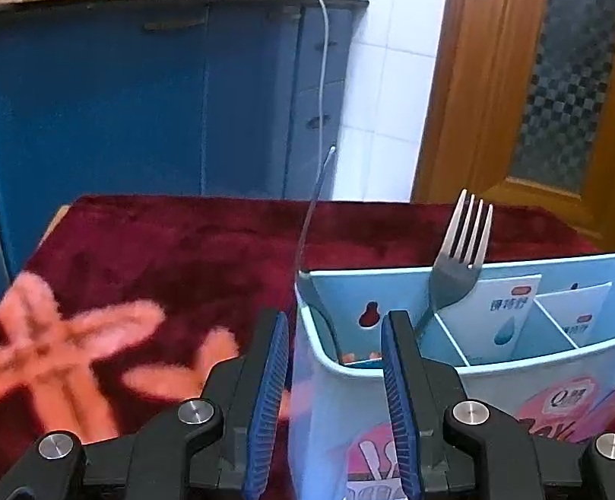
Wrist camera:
Question: Between the spot at pixel column 80, row 67 and the spot at pixel column 516, row 147, which is further from where the shot was taken? Answer in JSON.
Answer: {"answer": "spot at pixel column 516, row 147"}

Question: So which is further, the spot at pixel column 557, row 384 or the spot at pixel column 52, row 395? Answer in JSON.
Answer: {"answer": "spot at pixel column 52, row 395"}

Question: what is the distance from camera to the spot at pixel column 369, row 140 minus the distance to the spot at pixel column 610, row 397
Answer in centimetres. No need to be exact. Answer in JSON.
Answer: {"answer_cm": 138}

Question: For this image, determine the depth of the spot at pixel column 289, row 122. Answer in centimetres. No need to be exact. Answer in JSON.
Answer: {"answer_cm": 122}

Question: I'd like to know the distance between the spot at pixel column 80, row 67 and the spot at pixel column 52, row 395. Answer in centimetres. No need to be exact. Answer in JSON.
Answer: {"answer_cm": 50}

Question: I'd like to know the distance between the spot at pixel column 516, row 147 and the spot at pixel column 369, row 140. Answer in centimetres. No need to be exact. Answer in JSON.
Answer: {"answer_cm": 51}

